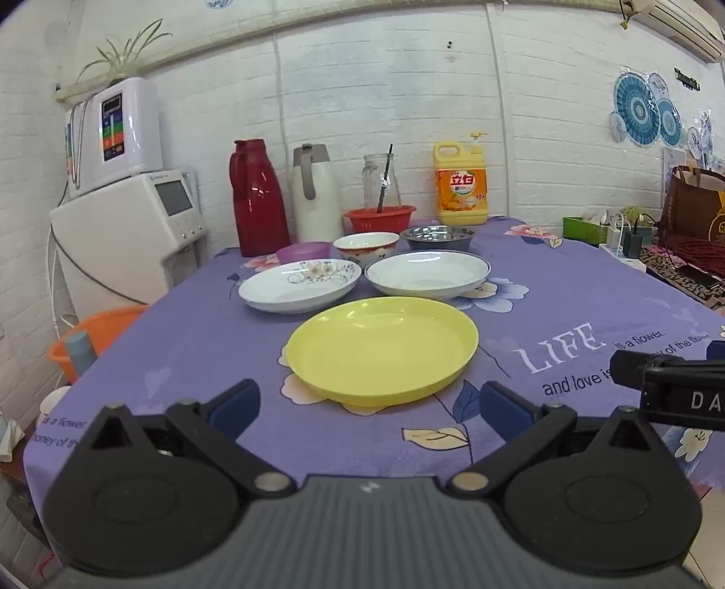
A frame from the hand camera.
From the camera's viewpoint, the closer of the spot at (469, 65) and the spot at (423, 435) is the spot at (423, 435).
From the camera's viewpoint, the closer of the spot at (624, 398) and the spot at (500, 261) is the spot at (624, 398).
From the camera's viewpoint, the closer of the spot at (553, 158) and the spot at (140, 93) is the spot at (140, 93).
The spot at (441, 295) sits 39.6 cm from the camera.
